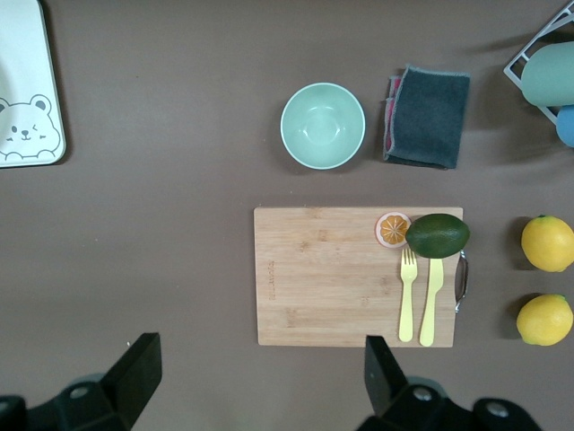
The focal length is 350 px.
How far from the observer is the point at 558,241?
50.0cm

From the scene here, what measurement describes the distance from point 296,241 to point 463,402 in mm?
415

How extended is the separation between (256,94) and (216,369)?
0.481m

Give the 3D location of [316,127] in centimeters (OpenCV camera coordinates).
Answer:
(4.1, -13.8, 53.5)

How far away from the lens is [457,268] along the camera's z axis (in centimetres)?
56.5

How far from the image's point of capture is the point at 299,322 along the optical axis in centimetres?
58.8

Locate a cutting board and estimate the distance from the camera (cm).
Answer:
(332, 274), 57.0 cm

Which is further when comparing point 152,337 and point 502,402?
point 152,337

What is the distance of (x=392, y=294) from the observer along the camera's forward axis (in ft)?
1.867

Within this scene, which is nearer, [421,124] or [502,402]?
[502,402]

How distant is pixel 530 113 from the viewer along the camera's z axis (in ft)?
1.723

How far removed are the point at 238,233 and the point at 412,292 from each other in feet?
0.990

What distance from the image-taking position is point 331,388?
0.616 m

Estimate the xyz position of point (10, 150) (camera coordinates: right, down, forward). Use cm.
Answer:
(-46.9, -11.2, 57.8)

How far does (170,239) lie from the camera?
0.592 metres

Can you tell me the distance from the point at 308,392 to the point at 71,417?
23.43 inches

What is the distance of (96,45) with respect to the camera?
548 millimetres

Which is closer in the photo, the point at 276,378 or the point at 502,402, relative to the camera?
the point at 502,402
